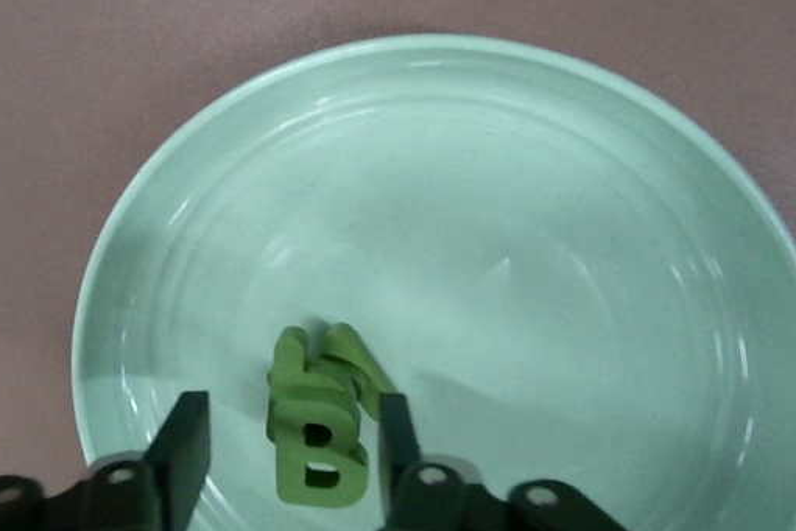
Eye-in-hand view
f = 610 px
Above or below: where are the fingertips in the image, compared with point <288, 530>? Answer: The fingertips appear above point <288, 530> in the image.
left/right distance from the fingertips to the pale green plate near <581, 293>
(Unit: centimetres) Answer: For the pale green plate near <581, 293>: 8.2 centimetres right.
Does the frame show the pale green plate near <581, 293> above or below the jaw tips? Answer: The pale green plate near <581, 293> appears above the jaw tips in the frame.
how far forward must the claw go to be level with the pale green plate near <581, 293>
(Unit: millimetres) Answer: About 11 millimetres.
